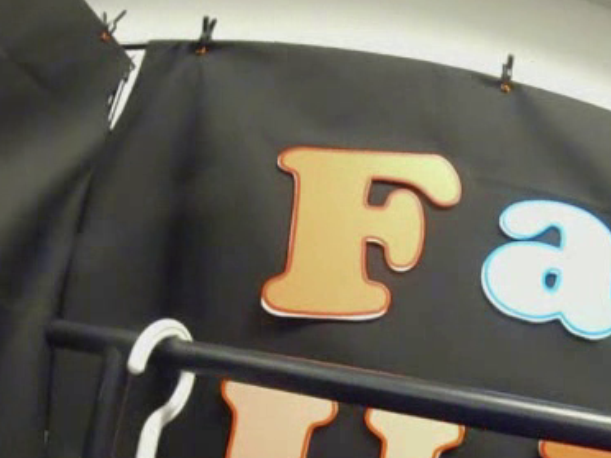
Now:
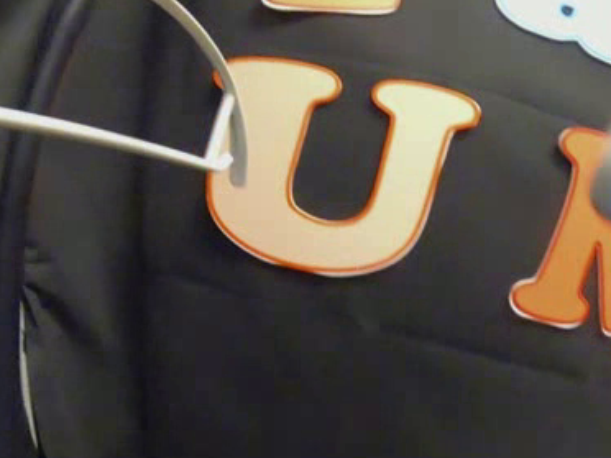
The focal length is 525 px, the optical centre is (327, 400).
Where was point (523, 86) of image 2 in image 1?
[505, 378]
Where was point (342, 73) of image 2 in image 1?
[337, 396]
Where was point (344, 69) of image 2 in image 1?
[339, 390]
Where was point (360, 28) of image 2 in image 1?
[353, 330]
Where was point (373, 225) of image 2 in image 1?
out of view
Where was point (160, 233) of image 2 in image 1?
out of view
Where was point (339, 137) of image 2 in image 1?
out of view
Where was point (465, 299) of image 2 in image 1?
out of view
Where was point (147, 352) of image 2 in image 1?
out of view
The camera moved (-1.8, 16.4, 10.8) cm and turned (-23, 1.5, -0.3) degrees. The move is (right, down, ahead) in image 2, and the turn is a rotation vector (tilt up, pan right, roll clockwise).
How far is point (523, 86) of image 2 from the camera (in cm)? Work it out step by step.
Same point in image 1: (505, 378)
Lens distortion: too large to triangulate
Estimated depth ~ 52.0 cm
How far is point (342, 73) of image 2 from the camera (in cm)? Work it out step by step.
Same point in image 1: (337, 396)
Lens distortion: too large to triangulate
Estimated depth ~ 52.2 cm
